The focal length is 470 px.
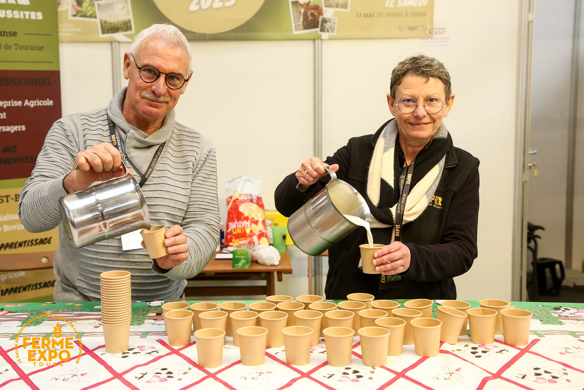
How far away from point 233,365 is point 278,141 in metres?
2.50

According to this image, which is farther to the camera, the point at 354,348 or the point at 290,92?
the point at 290,92

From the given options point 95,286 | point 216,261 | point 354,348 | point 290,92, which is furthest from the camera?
point 290,92

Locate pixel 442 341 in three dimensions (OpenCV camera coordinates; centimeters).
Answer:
(41, 40, 129)

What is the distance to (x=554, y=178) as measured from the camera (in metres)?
3.67

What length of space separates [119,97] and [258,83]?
1.78 meters

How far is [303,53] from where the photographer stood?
343 centimetres

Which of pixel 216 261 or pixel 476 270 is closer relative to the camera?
pixel 216 261

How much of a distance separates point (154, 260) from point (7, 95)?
8.02ft

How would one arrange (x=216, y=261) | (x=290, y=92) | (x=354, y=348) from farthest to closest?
(x=290, y=92) > (x=216, y=261) > (x=354, y=348)

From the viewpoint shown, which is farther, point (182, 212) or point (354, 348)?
point (182, 212)

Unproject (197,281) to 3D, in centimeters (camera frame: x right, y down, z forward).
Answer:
(-69, 63, 348)

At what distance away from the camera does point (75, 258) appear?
5.49 ft

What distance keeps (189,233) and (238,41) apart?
7.12 ft

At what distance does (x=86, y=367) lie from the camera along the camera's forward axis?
1.11m

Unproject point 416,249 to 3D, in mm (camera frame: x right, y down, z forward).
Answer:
(410, 179, 1564)

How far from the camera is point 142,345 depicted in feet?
4.11

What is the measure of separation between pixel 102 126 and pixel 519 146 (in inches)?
115

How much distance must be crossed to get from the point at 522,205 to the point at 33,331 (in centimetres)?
328

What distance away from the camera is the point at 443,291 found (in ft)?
5.84

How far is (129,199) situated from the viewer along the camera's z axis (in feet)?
4.24

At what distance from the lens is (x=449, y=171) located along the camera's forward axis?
182 centimetres

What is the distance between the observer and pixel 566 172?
3701 millimetres
